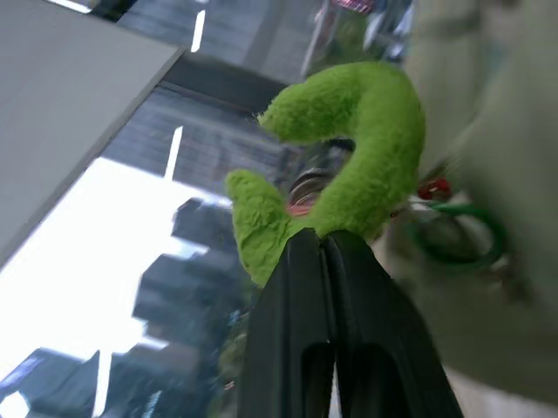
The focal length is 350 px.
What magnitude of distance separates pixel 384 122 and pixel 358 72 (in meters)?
0.03

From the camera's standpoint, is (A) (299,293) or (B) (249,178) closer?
(A) (299,293)

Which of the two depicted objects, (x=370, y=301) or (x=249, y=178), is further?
(x=249, y=178)

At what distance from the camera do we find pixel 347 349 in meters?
0.06

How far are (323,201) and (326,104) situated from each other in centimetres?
4.0

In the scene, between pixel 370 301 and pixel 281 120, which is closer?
pixel 370 301

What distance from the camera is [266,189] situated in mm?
127

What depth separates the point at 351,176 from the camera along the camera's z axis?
0.11 metres

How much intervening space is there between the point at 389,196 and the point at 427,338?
5.1cm

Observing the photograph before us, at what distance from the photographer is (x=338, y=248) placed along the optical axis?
0.08 metres

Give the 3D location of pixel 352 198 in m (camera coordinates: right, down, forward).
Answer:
(0.022, -0.004, 0.105)

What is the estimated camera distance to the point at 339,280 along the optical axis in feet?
0.23

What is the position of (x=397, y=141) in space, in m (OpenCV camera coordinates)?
(0.036, -0.022, 0.107)

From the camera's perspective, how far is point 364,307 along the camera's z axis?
6.4 centimetres

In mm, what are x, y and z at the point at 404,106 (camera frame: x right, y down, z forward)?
(40, -34, 111)

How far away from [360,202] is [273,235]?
0.102ft

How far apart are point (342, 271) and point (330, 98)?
7.5 centimetres

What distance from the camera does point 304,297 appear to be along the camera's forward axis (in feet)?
0.22

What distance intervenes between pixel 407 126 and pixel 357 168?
0.02 meters

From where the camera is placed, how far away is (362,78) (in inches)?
4.80

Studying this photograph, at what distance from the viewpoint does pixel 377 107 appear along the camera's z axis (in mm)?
113
